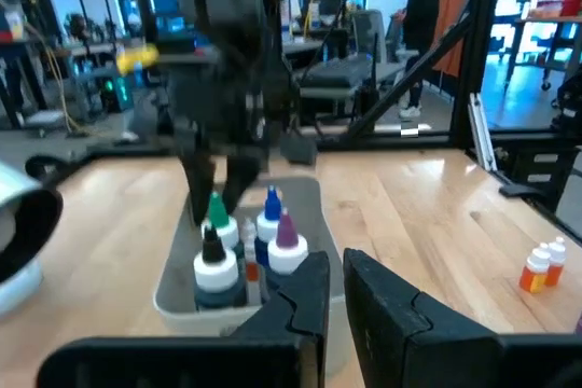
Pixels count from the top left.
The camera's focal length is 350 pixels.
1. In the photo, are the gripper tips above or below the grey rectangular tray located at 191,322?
Above.
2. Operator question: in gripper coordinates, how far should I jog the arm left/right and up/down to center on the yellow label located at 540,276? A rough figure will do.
21 cm right; 12 cm down.
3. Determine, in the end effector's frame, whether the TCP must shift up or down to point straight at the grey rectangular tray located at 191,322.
Down.
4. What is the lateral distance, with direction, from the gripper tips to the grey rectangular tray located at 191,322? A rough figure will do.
8 cm left.
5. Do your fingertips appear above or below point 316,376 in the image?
Above.
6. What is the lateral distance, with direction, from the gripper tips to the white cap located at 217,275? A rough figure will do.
6 cm left.
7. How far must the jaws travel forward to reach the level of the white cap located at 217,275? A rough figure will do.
10 cm.
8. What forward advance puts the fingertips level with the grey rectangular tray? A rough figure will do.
8 cm.
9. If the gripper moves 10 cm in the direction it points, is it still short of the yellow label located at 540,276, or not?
Yes.
